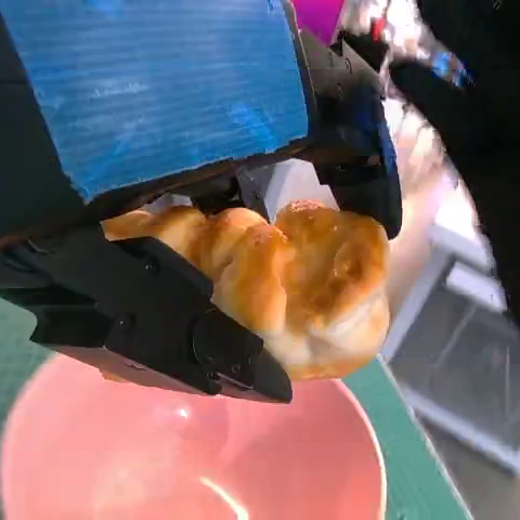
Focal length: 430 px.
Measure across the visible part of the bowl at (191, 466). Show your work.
Real span ≈ 19.5 cm
Opposite edges: (1, 437), (374, 437)
Apparent span = 374 − 1 = 373 px
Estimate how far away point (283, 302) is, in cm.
12.2
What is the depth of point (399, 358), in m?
1.34
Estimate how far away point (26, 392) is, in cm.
20.1
